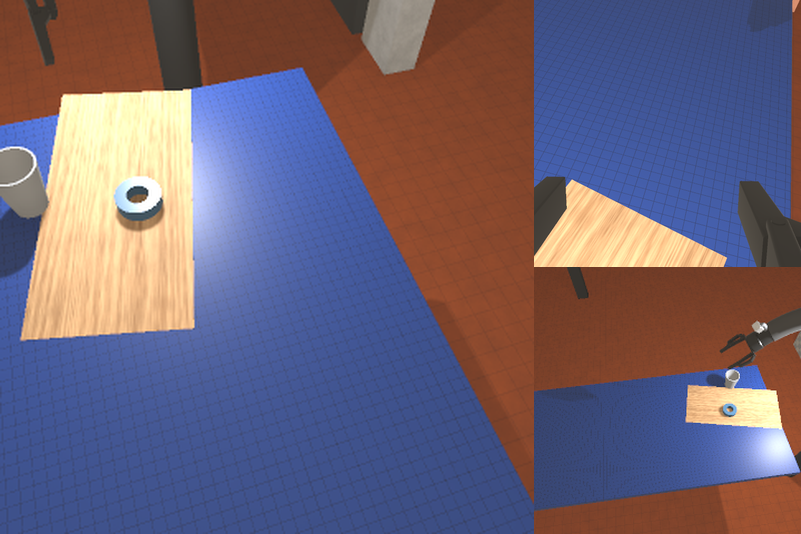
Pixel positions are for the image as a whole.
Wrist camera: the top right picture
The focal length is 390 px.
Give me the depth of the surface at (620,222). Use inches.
18.2in

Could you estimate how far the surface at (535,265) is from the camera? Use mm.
415mm

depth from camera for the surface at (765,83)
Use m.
0.662m

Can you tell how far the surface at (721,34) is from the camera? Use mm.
734mm

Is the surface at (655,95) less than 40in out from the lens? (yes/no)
yes

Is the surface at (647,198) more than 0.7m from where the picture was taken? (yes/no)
no

